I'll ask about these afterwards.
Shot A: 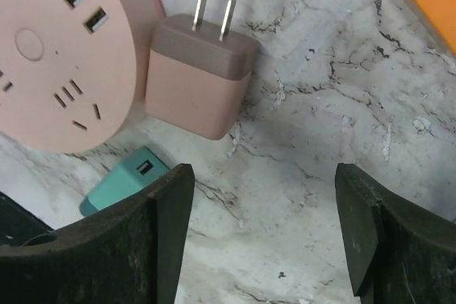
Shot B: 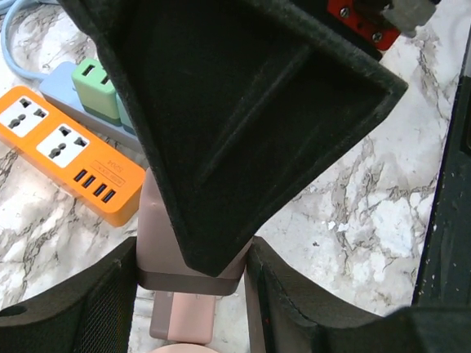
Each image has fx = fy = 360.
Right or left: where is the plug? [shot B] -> left
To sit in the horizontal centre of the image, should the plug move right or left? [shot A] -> right
